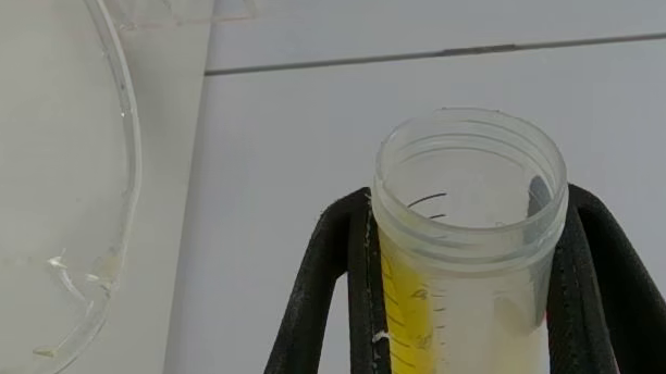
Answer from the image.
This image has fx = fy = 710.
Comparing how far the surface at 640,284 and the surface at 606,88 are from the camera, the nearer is the surface at 640,284.
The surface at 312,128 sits 43.7 cm from the camera.
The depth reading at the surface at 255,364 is 38.1 cm.
